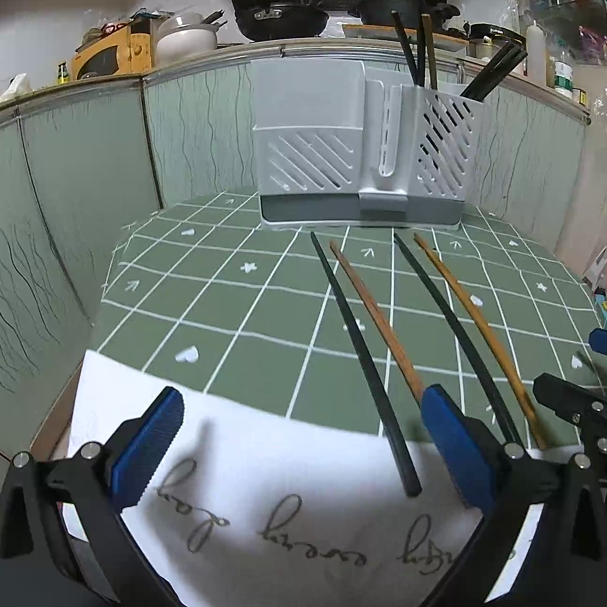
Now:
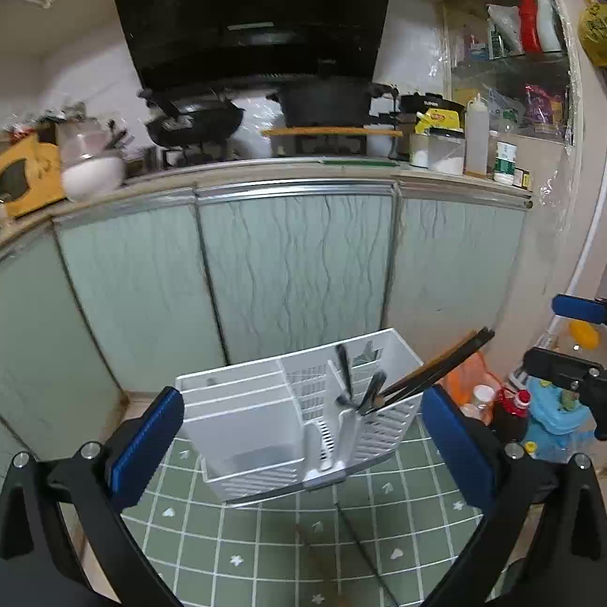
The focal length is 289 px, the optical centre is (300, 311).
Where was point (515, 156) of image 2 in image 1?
[571, 76]
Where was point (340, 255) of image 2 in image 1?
hidden
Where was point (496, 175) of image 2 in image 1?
[556, 89]
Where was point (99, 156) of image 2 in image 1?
[195, 27]
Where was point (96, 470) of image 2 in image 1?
on the gripper
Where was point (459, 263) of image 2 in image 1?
[523, 152]
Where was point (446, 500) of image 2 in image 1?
[527, 277]
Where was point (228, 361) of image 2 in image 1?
[290, 216]
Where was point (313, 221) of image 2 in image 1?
hidden
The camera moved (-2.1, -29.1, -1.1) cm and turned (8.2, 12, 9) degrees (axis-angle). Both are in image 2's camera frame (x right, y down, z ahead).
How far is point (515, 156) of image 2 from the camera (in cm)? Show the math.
Match in image 1: (571, 76)
Lens distortion: too large to triangulate
Depth by eye ≈ 55.7 cm
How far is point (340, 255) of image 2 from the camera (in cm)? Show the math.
Match in image 1: hidden, so can't triangulate
Depth by eye ≈ 67.6 cm
